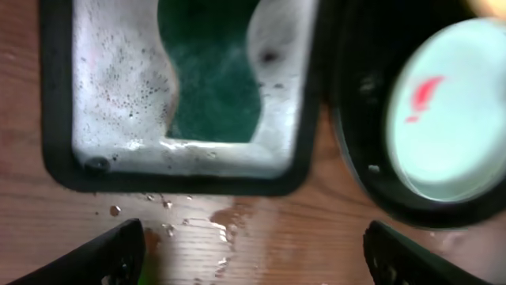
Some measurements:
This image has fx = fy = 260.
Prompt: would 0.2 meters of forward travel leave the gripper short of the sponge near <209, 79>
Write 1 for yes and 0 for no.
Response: 0

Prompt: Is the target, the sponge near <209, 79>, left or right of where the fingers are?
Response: The answer is left.

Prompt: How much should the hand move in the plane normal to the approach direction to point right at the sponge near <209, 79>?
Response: The gripper should go 0.032 meters left and 0.032 meters up.

